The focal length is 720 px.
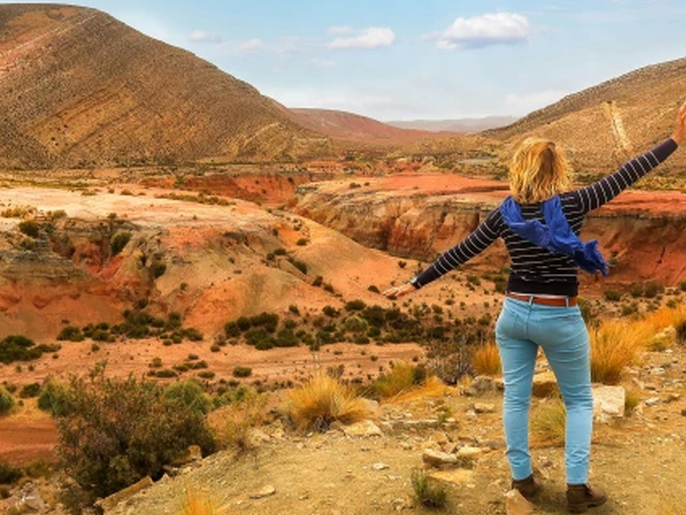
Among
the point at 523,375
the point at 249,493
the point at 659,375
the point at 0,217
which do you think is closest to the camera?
the point at 523,375

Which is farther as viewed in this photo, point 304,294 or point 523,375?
point 304,294

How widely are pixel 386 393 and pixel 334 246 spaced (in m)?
27.8

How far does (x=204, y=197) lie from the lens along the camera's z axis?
43.6 meters

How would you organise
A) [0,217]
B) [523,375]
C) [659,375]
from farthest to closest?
1. [0,217]
2. [659,375]
3. [523,375]

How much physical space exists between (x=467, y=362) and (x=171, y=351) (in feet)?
59.9

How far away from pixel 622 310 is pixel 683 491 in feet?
75.5

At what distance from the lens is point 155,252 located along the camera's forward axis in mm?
31354

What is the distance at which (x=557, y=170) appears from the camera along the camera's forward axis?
4435 millimetres

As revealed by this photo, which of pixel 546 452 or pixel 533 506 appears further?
pixel 546 452

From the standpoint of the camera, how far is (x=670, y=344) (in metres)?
9.57

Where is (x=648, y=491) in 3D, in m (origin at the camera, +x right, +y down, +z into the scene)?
(2.06, 1.59, 5.12)

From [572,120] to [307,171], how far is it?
33.5 meters

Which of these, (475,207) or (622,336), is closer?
(622,336)

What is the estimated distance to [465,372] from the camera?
951 centimetres

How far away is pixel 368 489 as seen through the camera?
555 cm

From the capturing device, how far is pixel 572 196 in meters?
4.51

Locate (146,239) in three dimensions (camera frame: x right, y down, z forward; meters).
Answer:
(-9.01, -0.81, 32.08)

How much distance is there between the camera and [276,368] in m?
24.1

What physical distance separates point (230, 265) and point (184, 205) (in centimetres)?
798

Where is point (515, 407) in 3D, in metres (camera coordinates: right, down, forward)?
(1.11, 0.97, 4.77)

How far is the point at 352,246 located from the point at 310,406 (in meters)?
31.1

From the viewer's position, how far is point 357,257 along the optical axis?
37.7m
